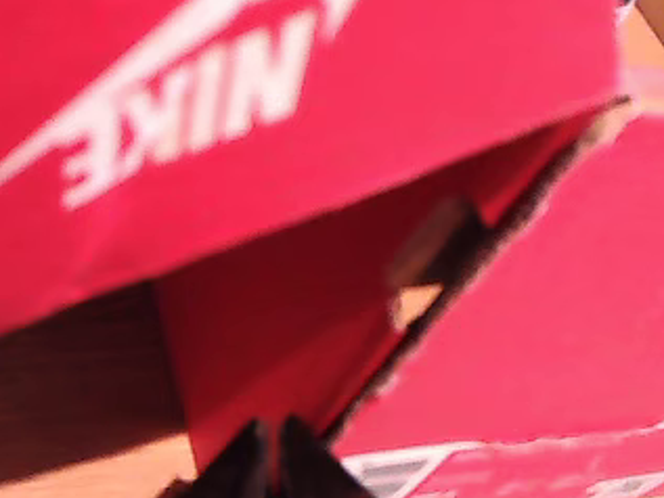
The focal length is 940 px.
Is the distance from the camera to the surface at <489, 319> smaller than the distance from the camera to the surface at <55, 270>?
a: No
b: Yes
a
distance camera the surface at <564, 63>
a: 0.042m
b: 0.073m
b
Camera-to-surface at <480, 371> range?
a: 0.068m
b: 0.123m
b
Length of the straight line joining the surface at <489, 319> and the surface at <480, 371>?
0.014m
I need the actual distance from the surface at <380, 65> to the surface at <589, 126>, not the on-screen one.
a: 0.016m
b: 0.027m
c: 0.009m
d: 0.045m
b
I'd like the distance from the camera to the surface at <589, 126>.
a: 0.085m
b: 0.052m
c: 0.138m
a
